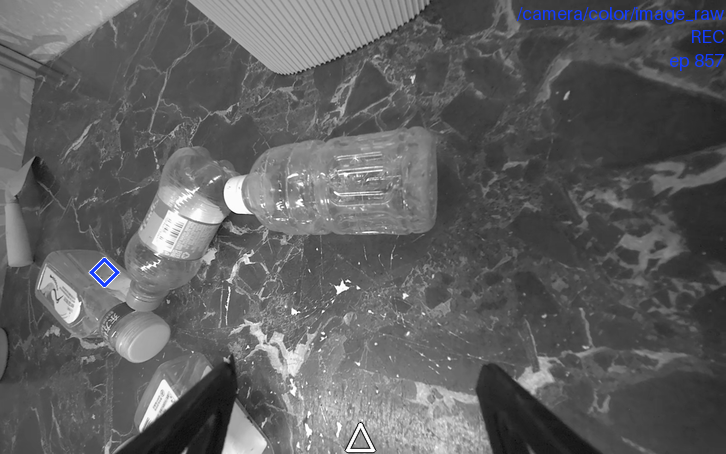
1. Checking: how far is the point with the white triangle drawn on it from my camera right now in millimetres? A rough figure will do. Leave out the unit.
188
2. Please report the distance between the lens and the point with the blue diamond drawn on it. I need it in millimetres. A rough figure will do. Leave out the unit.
284
